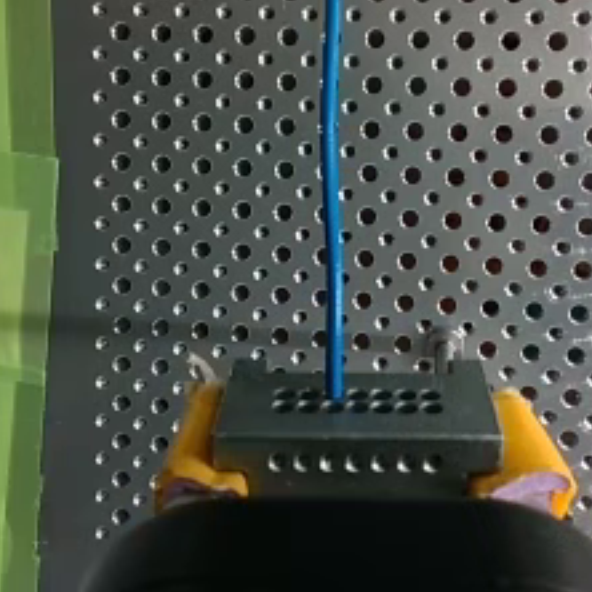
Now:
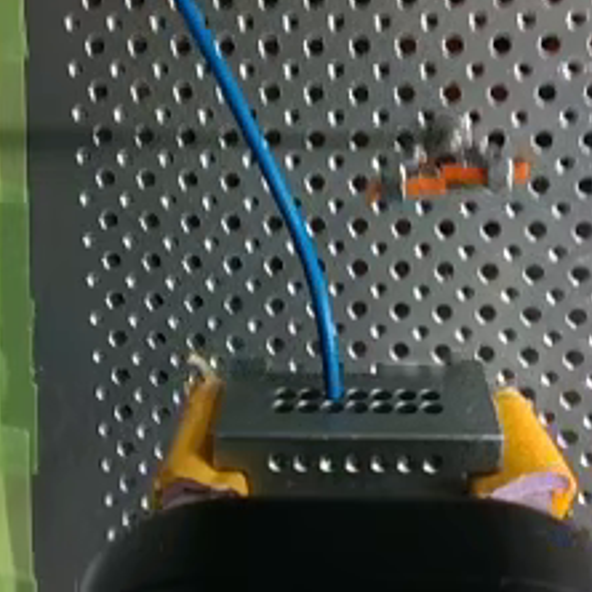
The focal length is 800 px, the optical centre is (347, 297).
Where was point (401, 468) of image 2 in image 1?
moved
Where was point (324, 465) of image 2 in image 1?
moved
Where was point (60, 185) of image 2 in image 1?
[77, 369]
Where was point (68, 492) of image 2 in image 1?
out of view
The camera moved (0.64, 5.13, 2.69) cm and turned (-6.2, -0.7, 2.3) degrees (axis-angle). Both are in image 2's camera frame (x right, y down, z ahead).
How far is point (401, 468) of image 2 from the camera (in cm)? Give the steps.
Same point in image 1: it moved, so can't triangulate
Depth by eye ≈ 12.3 cm
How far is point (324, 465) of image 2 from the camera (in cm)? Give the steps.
Same point in image 1: it moved, so can't triangulate
Depth by eye ≈ 12.3 cm
